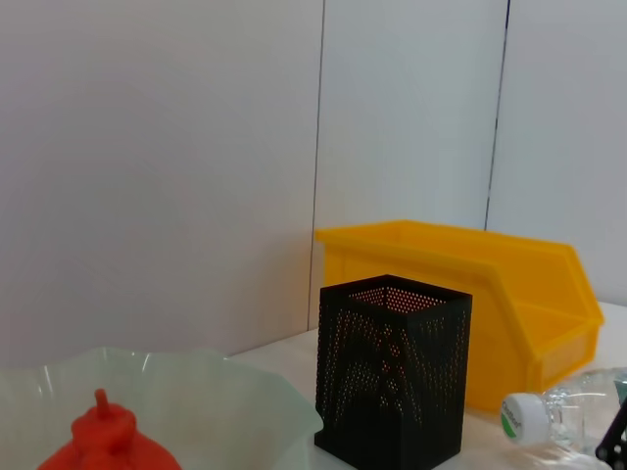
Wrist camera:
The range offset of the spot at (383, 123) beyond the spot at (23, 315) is 11 inches.
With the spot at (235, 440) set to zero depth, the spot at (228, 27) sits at 5 inches.
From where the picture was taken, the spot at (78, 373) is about 15 inches away.
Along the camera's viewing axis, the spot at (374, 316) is 14 inches out.
